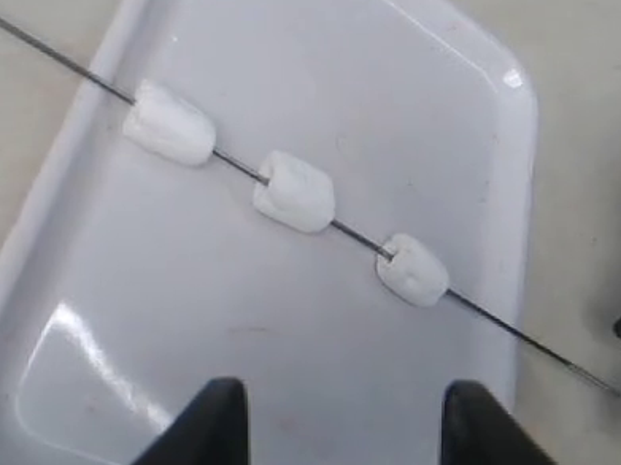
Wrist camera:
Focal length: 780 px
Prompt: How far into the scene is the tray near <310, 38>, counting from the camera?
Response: Looks like 31.4 cm.

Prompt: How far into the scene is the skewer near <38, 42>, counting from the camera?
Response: Looks like 24.5 cm.

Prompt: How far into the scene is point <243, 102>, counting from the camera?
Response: Looks like 28.4 cm.

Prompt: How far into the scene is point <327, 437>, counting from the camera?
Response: Looks like 26.2 cm.

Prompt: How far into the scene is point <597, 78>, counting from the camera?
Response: Looks like 44.4 cm.

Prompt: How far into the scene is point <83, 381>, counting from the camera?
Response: Looks like 22.1 cm.

